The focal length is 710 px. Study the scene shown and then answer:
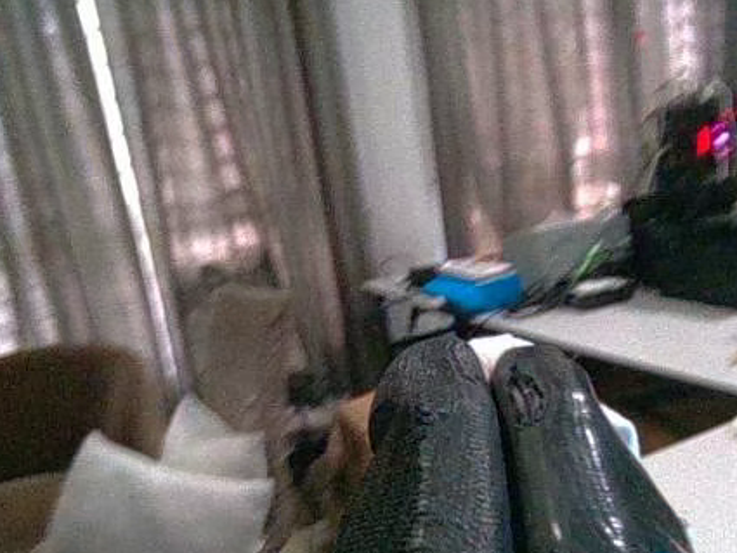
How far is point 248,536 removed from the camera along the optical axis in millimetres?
1116

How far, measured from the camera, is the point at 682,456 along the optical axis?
0.799 m

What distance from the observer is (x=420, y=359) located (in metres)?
0.090

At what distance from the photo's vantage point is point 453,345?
0.303ft

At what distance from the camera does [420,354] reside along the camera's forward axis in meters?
0.092

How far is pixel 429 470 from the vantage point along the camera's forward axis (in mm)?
65

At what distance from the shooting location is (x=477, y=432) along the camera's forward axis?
71mm

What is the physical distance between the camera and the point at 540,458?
6.8cm
